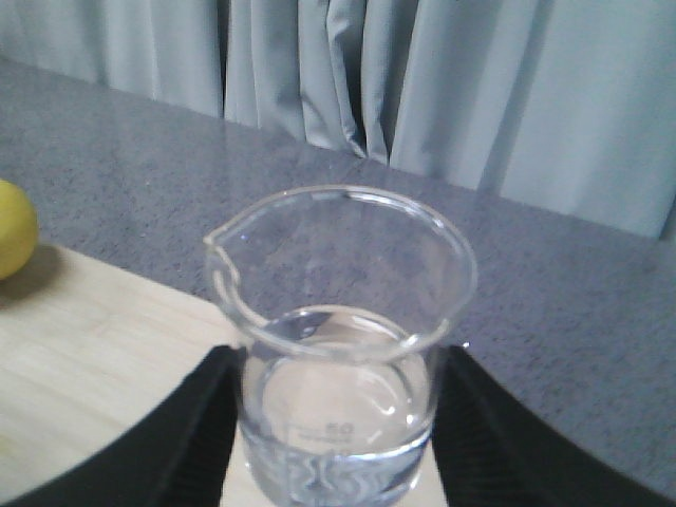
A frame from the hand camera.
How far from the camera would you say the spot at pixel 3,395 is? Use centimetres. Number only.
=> 25.8
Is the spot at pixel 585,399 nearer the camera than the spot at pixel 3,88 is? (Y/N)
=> Y
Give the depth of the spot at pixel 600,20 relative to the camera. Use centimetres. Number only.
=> 48.6
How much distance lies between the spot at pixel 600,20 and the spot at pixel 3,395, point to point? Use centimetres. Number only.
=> 54.6
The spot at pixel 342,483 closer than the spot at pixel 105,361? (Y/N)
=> Y
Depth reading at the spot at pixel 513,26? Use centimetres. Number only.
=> 52.1
